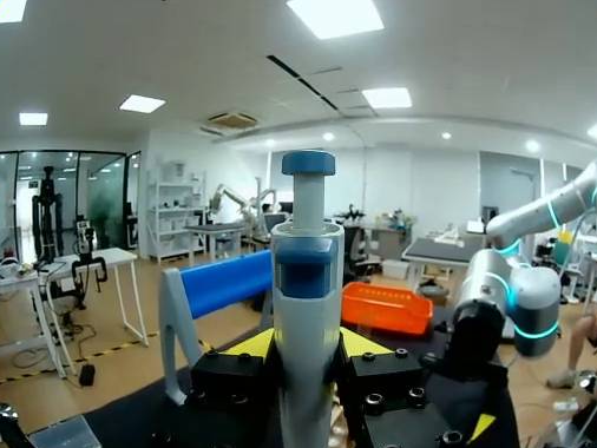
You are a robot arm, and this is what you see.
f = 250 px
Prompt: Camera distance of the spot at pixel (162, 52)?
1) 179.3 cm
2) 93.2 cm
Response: 1

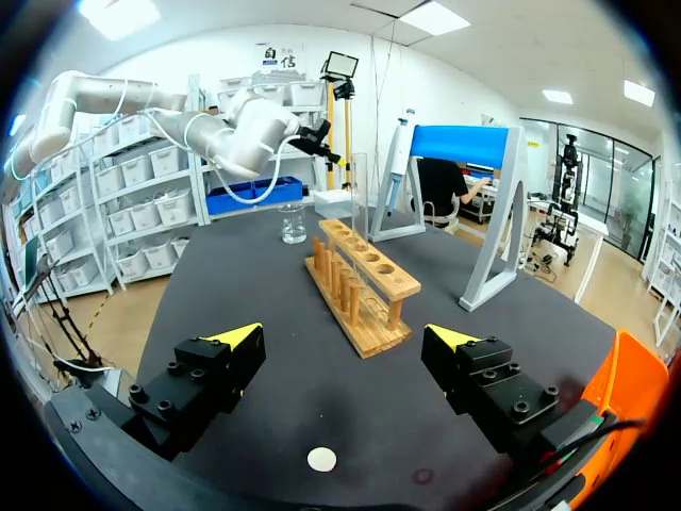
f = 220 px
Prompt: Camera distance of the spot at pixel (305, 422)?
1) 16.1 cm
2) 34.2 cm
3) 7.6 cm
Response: 1

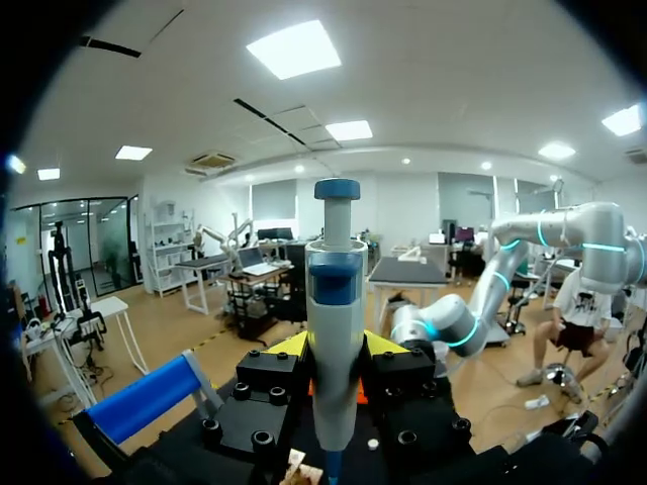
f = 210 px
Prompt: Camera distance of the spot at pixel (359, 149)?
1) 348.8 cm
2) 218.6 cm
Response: 1

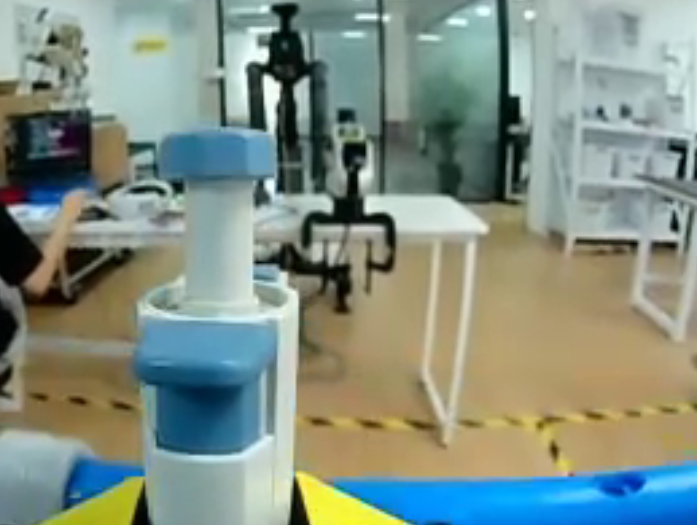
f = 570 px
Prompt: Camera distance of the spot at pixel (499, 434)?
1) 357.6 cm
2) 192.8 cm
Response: 2

